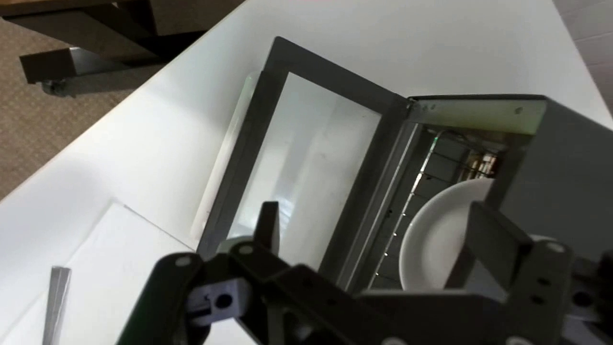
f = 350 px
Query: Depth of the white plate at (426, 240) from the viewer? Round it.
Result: 15 in.
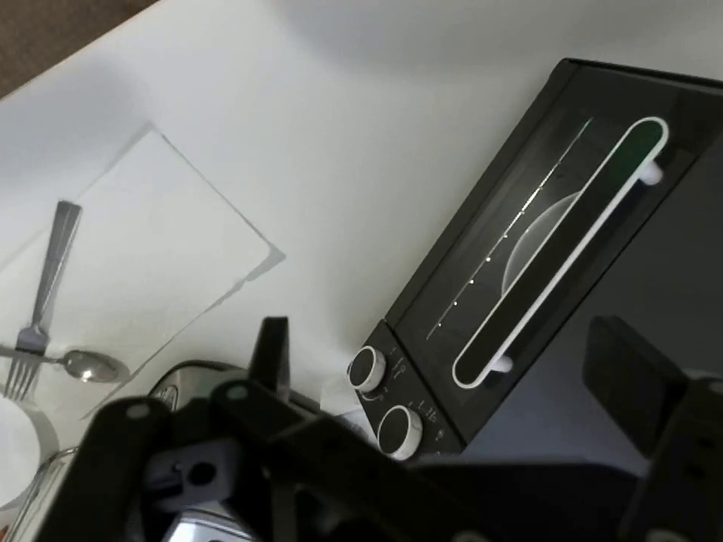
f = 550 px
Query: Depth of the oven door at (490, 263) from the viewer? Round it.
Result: 19 in.
